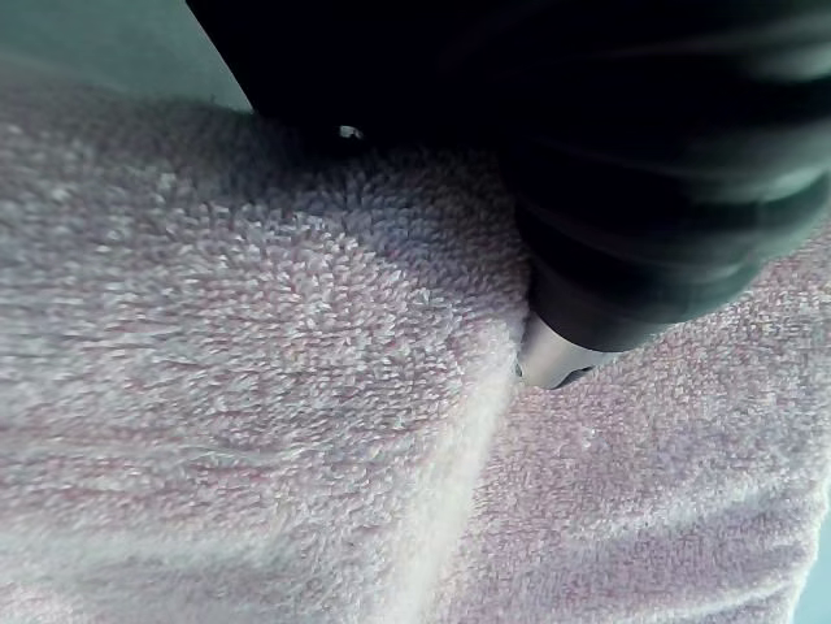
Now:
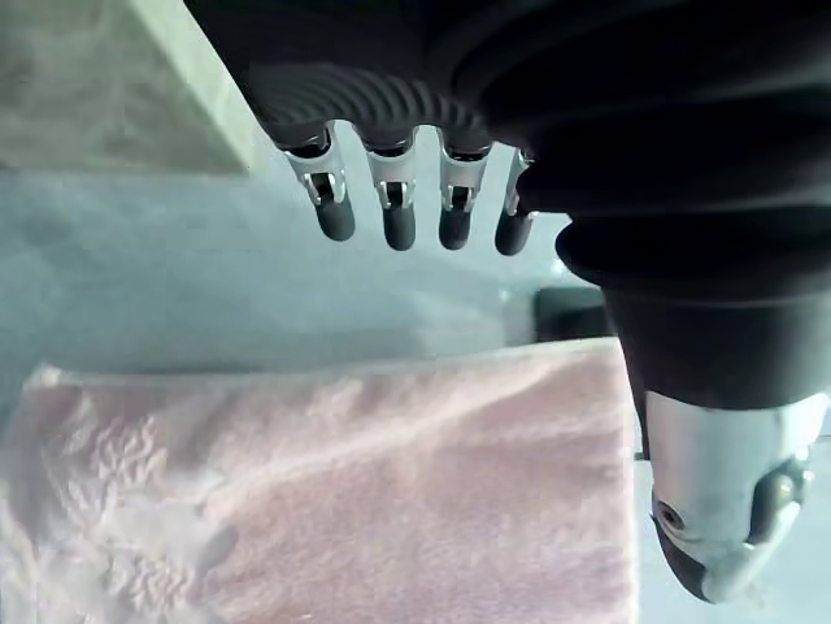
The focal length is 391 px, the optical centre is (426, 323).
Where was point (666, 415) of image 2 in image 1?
on the gripper
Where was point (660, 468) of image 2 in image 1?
on the gripper
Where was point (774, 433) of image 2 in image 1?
moved
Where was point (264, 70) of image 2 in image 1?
on the gripper
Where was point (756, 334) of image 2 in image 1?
on the gripper
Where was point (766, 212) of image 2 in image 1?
on the gripper
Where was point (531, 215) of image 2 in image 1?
moved
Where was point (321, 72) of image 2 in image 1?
on the gripper
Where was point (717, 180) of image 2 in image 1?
on the gripper
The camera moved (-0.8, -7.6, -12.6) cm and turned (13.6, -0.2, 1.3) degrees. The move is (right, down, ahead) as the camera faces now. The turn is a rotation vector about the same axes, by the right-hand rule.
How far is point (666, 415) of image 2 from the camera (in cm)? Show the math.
Match in image 1: it moves with the camera, so can't triangulate
Estimated depth ≈ 7.0 cm
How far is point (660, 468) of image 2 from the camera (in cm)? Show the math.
Match in image 1: it moves with the camera, so can't triangulate
Estimated depth ≈ 7.8 cm
